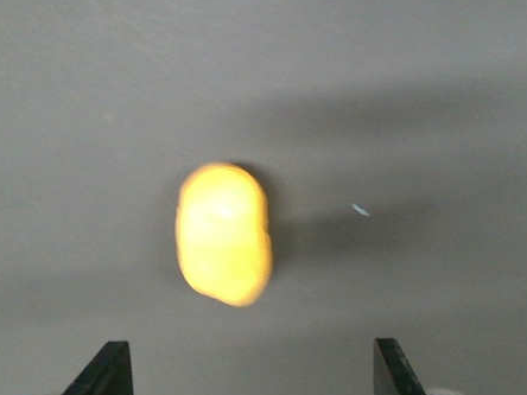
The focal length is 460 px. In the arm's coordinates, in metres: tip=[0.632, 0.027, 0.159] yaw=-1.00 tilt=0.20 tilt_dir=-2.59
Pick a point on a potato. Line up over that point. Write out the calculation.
Potato: pixel (222, 233)
Going straight down, the gripper lands at: (266, 242)
Error right in the image ≈ -0.025 m
Error up in the image ≈ 0.010 m
Image right, in the arm's axes = (cos(yaw), sin(yaw)) = (cos(-1.00), sin(-1.00)) = (0.540, -0.841)
Image up, in the arm's axes = (-sin(yaw), cos(yaw)) = (0.841, 0.540)
Move = error right × image right + error up × image up = -0.025 × (0.540, -0.841) + 0.010 × (0.841, 0.540) = (-0.005, 0.026) m
Goal = tip + move = (0.632, 0.027) + (-0.005, 0.026) = (0.627, 0.053) m
Length of the move = √((-0.005)² + 0.026²) = 0.026 m
Lined up already (within 0.02 m)? 0.026 ≥ 0.02, so no
